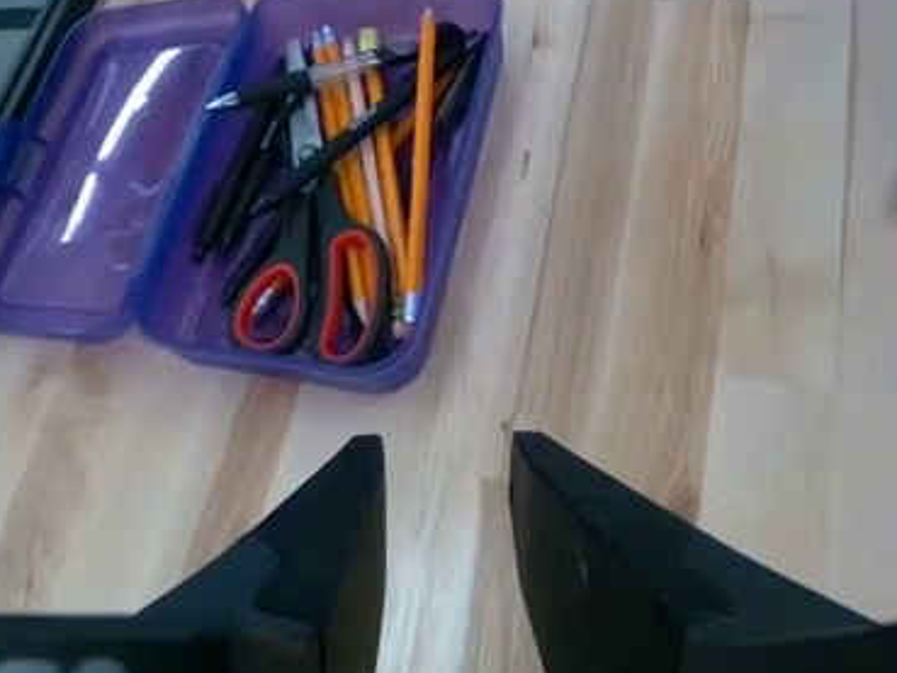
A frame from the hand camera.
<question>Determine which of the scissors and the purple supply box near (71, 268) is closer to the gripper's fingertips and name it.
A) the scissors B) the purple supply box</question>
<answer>A</answer>
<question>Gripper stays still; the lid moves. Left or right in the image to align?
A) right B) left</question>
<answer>A</answer>
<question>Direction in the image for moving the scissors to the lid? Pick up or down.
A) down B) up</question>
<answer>B</answer>
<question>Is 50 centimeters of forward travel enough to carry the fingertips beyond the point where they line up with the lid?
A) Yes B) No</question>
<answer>A</answer>
